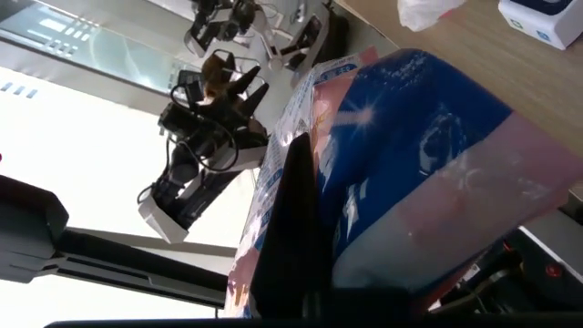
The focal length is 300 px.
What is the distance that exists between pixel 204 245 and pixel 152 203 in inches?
46.46

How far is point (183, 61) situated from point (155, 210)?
3382 millimetres

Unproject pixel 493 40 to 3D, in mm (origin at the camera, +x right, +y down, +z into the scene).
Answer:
(305, -187, 442)

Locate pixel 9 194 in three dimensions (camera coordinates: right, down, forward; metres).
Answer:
(-0.221, 0.024, 0.231)

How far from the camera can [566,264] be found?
28.66 inches

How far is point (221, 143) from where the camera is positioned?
59.9 cm

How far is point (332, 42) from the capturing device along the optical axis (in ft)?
6.713

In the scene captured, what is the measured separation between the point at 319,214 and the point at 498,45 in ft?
1.636

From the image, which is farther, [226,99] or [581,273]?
[581,273]

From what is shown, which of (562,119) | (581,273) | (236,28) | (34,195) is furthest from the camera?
(236,28)

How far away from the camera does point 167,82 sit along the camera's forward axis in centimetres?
318.2

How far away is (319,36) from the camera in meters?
2.048

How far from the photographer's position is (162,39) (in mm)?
3430

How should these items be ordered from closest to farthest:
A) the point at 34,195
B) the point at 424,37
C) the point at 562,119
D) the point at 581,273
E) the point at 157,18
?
the point at 34,195 < the point at 562,119 < the point at 424,37 < the point at 581,273 < the point at 157,18

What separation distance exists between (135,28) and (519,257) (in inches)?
152.25

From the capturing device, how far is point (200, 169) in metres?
0.638

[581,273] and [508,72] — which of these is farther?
[581,273]

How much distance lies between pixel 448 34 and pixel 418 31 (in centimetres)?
6.9

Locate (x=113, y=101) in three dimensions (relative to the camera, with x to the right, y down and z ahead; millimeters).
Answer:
(-1613, -570, 2681)

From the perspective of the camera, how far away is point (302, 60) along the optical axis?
2154 mm

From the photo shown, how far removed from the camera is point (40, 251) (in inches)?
9.86

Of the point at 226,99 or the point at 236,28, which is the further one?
the point at 236,28

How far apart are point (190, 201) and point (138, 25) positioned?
3.425 metres
